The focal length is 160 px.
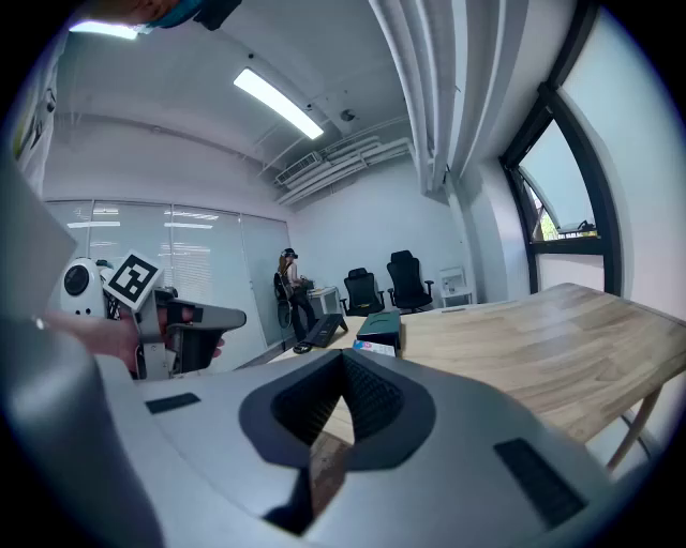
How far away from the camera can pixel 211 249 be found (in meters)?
2.035

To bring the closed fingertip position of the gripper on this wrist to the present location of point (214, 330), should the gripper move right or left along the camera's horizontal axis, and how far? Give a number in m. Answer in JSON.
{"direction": "left", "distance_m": 0.161}

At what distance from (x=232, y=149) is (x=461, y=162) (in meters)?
3.524

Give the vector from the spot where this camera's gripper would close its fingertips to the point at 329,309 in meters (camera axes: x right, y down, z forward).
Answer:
(-0.290, 0.769, 3.146)

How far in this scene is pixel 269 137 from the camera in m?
2.205

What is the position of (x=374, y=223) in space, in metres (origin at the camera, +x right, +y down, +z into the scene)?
(0.539, -0.828, 2.767)

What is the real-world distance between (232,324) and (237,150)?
3.447m

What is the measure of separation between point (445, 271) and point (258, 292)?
3.087 meters

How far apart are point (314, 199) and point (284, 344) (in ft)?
9.784

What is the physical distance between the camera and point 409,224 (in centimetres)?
250.7

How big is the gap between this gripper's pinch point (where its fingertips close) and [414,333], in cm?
60.8

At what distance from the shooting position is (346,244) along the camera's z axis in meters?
3.020

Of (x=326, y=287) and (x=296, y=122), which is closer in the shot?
(x=296, y=122)

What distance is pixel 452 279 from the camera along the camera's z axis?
7.302ft

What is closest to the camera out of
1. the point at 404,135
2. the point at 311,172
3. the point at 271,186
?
the point at 404,135

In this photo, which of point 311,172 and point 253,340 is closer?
point 253,340

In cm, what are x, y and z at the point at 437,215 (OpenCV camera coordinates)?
(149.5, -86.8, 230.1)

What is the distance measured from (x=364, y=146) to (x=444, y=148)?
1513mm

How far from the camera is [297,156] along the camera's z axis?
2.843 m

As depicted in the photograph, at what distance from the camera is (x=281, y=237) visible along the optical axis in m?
3.296

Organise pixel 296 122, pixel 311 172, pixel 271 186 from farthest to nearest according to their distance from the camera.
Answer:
pixel 271 186, pixel 311 172, pixel 296 122

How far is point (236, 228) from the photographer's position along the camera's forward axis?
2.432 meters

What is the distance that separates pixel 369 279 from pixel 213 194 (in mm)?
3005

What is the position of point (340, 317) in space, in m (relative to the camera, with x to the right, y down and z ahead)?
(-0.018, 0.233, 0.772)

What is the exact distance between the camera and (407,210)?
250.4 centimetres

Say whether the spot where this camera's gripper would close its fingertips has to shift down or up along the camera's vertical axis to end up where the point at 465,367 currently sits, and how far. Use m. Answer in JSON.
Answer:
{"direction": "down", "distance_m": 0.194}

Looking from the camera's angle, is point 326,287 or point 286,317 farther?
point 326,287
